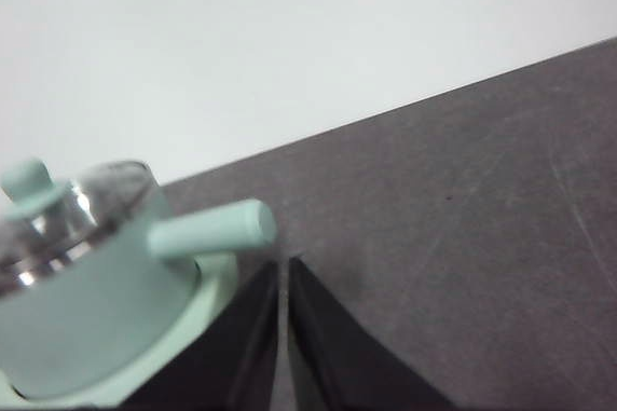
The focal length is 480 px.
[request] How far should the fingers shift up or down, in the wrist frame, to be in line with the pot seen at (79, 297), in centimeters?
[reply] Down by 11.5 cm.
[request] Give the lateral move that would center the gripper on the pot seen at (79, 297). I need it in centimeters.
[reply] Left by 12.4 cm.
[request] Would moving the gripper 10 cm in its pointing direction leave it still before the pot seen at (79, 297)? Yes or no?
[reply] Yes.
